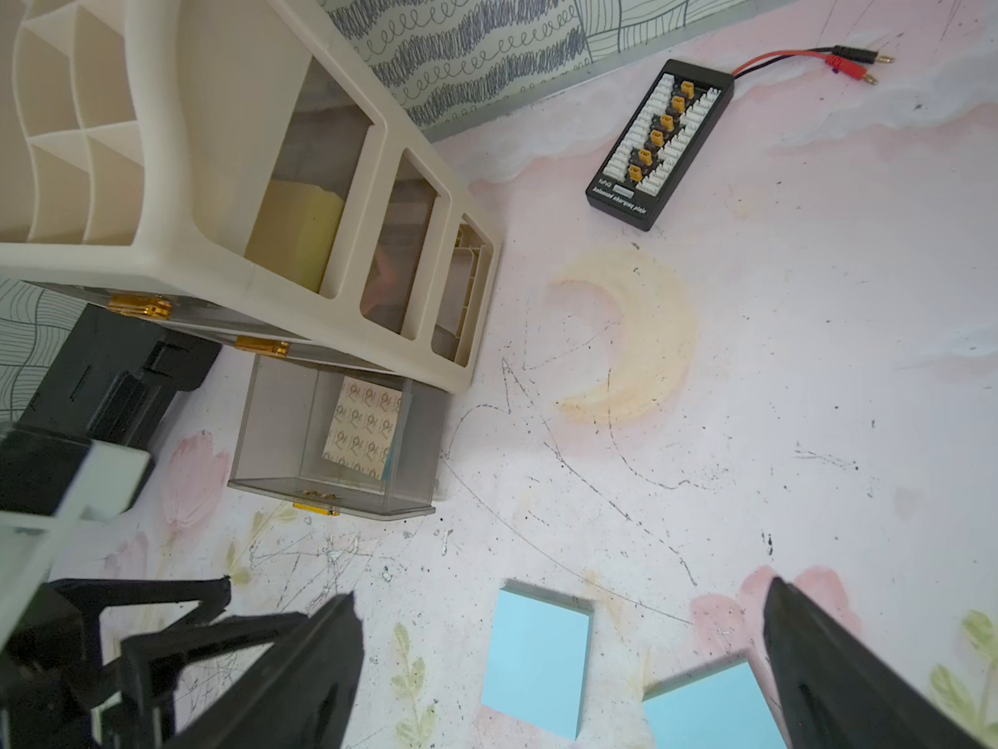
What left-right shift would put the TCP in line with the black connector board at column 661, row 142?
87 mm to the right

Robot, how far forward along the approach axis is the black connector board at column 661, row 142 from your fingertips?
362 mm

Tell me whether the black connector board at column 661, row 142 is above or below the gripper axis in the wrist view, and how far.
89 mm up

